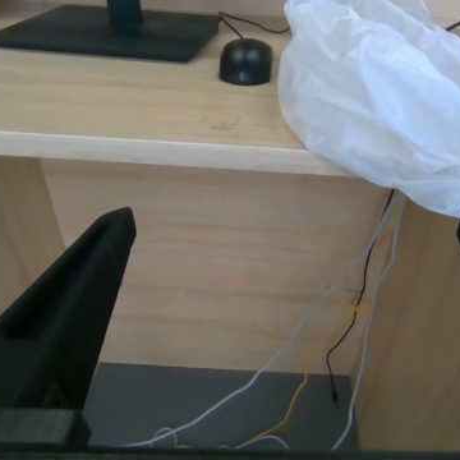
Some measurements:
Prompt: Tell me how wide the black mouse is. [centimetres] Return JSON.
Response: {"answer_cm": 4.9}

